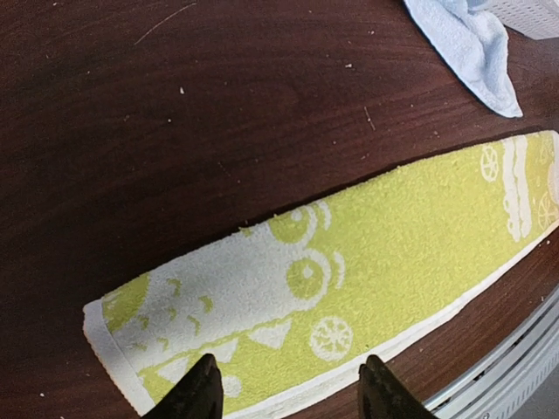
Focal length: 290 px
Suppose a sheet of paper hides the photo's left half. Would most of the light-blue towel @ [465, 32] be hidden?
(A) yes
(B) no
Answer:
B
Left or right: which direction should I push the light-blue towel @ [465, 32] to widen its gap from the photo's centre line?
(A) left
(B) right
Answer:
B
